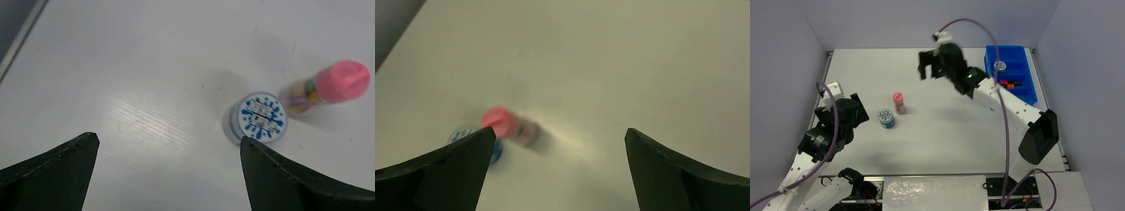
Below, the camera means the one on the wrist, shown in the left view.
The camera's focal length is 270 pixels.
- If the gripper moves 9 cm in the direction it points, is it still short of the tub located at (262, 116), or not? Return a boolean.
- true
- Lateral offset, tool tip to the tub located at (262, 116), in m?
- right by 0.105 m
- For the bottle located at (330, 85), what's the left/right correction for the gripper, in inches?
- right by 6.4 in
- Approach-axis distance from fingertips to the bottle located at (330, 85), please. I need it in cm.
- about 11.3 cm
